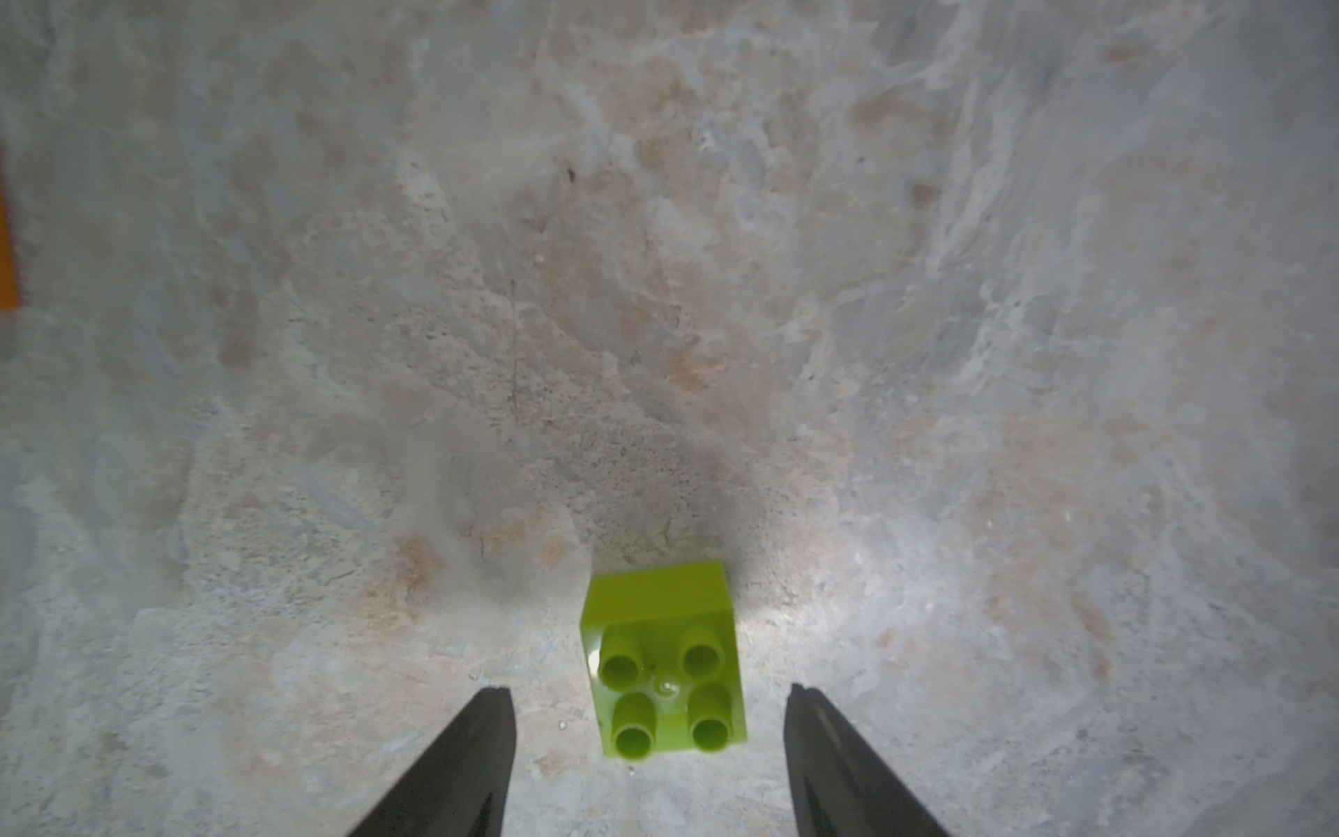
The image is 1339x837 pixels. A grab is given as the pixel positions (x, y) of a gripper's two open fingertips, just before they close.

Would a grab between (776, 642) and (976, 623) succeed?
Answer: No

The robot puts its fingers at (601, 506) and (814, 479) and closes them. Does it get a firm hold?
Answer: No

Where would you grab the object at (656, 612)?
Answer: [[551, 658], [783, 629]]

